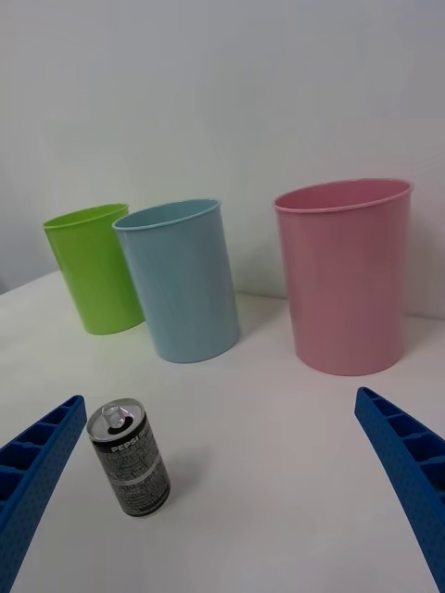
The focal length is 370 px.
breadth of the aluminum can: 5.1 cm
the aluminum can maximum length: 11.5 cm
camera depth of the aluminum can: 31.5 cm
